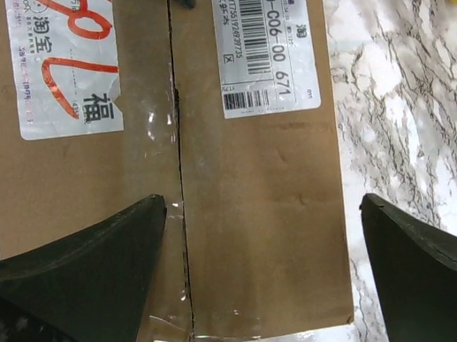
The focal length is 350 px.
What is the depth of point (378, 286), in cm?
12.6
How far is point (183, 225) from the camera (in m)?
0.147
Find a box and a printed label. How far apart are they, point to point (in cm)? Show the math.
Box: pixel (264, 272), depth: about 15.2 cm
Printed label: pixel (57, 3), depth: about 14.5 cm
Offset in the image plane: about 14.5 cm
Depth offset = 15.2 - 14.5 = 0.7 cm
Total distance = sqrt(offset in the image plane^2 + depth offset^2) = sqrt(14.5^2 + 0.7^2) = 14.5 cm
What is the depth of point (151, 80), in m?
0.151
